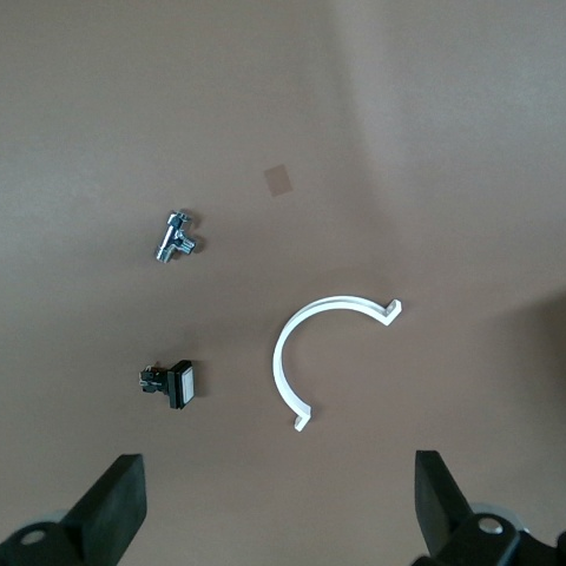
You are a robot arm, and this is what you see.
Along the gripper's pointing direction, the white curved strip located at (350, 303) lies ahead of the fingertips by 36.0 centimeters.
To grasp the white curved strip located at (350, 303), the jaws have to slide right.
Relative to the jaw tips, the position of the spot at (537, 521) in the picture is lower.
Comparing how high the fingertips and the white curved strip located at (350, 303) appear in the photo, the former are lower.
